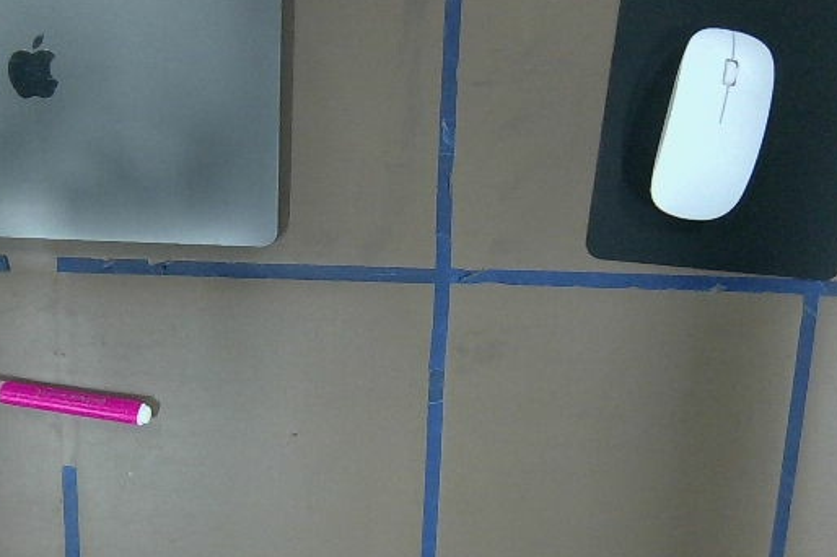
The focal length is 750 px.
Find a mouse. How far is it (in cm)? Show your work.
Location: (714, 129)
Endpoints: (690, 219), (739, 32)
Size in pixels = √((739 − 690)² + (219 − 32)²) = 193 px
Physical size ≈ 11.3 cm
Distance = focal length × physical size ÷ size in pixels = 750 × 11.3 ÷ 193 = 43.9 cm
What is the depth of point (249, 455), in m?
0.51
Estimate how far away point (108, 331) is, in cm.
49.7
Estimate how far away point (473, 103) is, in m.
0.47
